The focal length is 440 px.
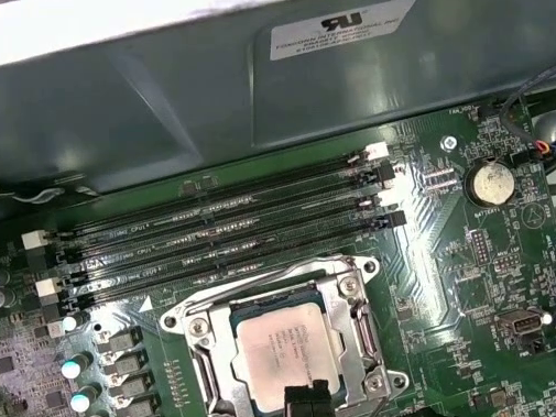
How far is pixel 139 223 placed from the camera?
0.20m

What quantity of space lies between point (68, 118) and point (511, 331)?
0.668 ft

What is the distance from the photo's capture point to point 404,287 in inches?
7.97

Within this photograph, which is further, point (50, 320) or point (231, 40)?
point (50, 320)

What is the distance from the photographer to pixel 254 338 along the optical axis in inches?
7.45

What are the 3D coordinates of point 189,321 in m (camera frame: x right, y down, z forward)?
(-0.039, 0.050, 0.191)

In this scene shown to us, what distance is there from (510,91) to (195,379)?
7.74 inches

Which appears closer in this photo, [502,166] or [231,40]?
[231,40]

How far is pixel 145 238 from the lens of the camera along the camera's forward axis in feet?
0.64

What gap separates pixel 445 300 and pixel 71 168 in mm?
170

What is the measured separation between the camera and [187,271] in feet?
0.64

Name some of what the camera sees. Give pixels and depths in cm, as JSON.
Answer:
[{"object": "case wall", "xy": [154, 87], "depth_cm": 10.0}, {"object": "motherboard", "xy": [417, 283], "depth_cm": 20.3}]

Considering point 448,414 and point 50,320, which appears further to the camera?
point 448,414

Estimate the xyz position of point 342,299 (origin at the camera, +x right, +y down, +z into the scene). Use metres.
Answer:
(0.029, 0.041, 0.194)

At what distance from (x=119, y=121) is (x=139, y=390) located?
0.409 ft

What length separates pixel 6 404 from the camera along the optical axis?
18.8 cm

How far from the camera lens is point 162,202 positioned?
197 mm

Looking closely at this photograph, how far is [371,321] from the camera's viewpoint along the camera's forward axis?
19.6cm
